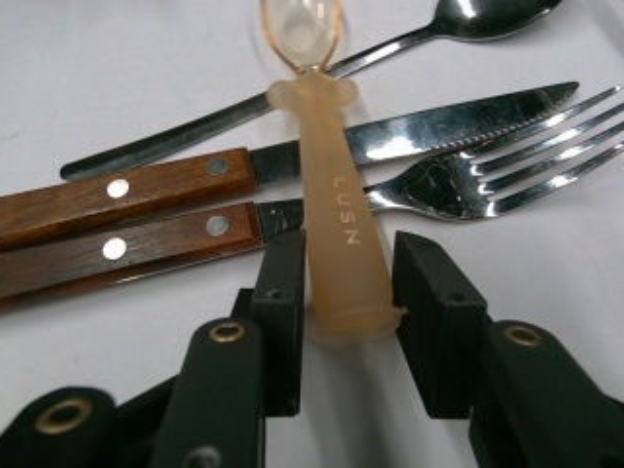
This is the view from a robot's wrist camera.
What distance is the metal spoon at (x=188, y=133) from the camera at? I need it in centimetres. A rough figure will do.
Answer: Roughly 13 cm from the viewpoint.
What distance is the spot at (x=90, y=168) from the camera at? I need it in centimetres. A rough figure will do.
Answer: Roughly 13 cm from the viewpoint.
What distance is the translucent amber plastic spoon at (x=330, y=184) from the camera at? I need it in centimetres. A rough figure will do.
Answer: Roughly 9 cm from the viewpoint.
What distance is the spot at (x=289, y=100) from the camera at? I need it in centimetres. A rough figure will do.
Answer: Roughly 12 cm from the viewpoint.
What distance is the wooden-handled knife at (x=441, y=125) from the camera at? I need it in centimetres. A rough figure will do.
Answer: Roughly 13 cm from the viewpoint.
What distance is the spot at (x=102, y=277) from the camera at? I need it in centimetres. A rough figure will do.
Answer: Roughly 10 cm from the viewpoint.
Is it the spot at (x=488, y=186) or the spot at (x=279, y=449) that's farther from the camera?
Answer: The spot at (x=488, y=186) is more distant.
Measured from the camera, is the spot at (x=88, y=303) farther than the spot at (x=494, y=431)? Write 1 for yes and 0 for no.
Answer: 1
